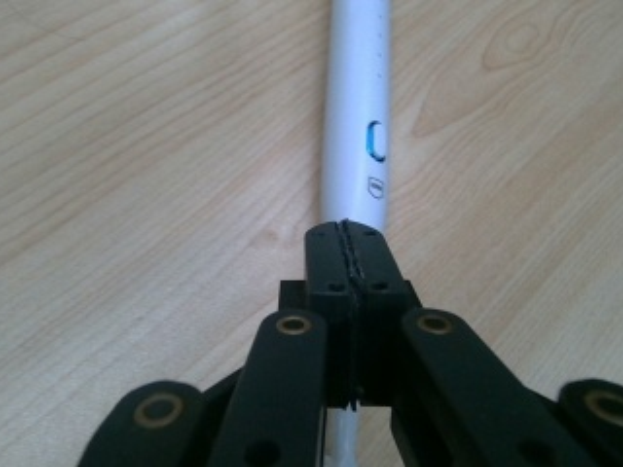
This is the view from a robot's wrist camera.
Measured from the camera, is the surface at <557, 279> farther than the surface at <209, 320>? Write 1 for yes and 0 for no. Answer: 1
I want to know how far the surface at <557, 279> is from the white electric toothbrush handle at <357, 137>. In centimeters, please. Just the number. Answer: 9.6
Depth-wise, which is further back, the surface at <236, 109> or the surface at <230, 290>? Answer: surface at <236, 109>
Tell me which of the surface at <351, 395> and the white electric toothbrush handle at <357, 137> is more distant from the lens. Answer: white electric toothbrush handle at <357, 137>
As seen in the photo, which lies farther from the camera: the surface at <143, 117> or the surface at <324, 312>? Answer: surface at <143, 117>
